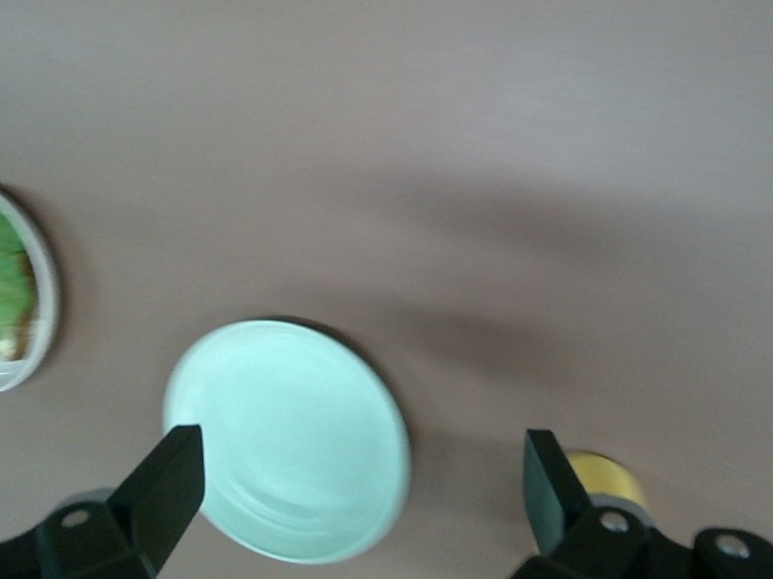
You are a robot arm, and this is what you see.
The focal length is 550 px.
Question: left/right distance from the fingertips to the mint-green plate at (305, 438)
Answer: 65 mm left.

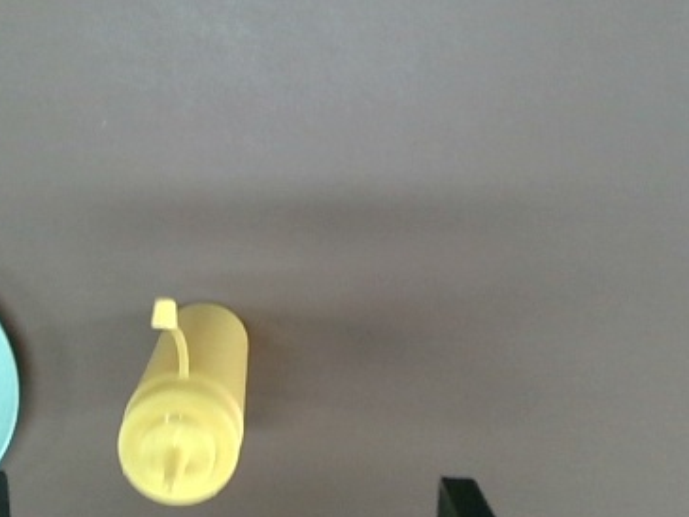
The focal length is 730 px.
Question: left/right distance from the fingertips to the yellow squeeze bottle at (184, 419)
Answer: 34 mm left.

